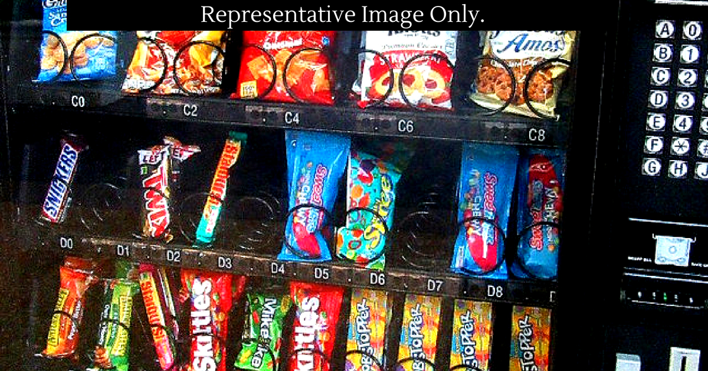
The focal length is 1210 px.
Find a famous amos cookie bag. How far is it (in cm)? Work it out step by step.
Location: (524, 68)
Endpoints: (471, 99), (574, 42)
Apparent size = sqrt((574 - 471)^2 + (99 - 42)^2) = 118 px
Actual size ≈ 15.0 cm
Distance = focal length * actual size / apparent size = 1210 * 15.0 / 118 = 153.8 cm
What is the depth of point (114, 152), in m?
1.766
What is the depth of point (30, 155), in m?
1.726
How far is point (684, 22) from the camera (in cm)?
135.3
